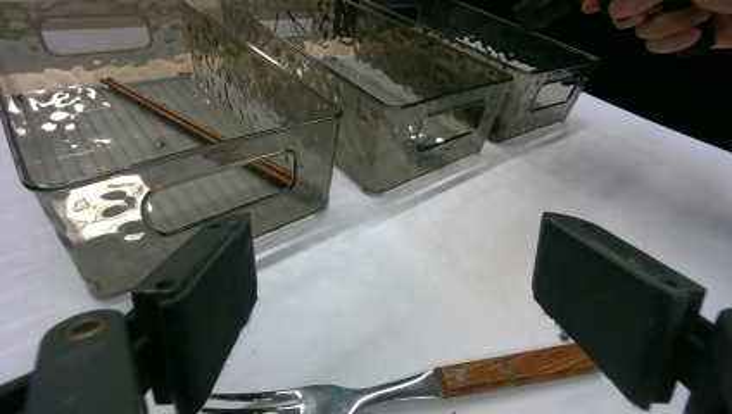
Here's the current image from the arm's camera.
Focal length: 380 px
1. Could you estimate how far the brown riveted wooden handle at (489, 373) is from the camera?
Estimated at 18.1 centimetres.
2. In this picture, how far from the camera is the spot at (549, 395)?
It's roughly 19.1 centimetres from the lens.
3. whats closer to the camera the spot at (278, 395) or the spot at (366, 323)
The spot at (278, 395).
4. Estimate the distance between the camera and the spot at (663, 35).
30.4 centimetres.
